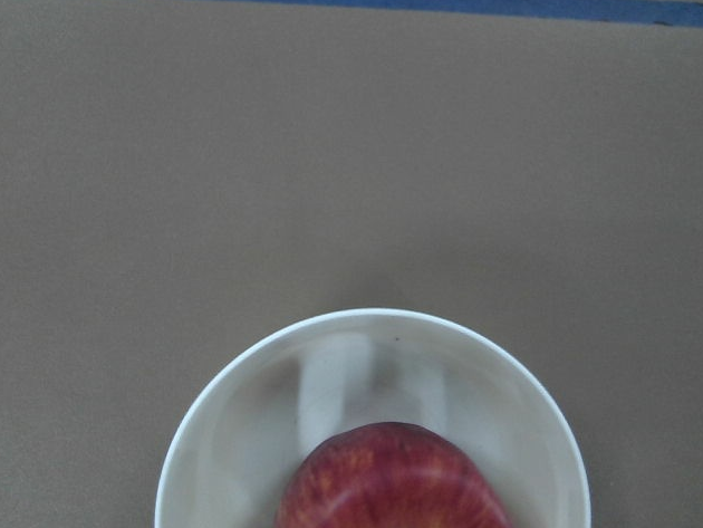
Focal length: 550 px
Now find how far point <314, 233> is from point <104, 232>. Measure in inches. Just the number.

3.1

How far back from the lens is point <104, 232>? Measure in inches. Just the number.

8.4

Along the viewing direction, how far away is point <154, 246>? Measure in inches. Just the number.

8.4

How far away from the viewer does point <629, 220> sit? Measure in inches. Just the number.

7.8

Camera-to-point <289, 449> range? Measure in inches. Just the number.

7.7

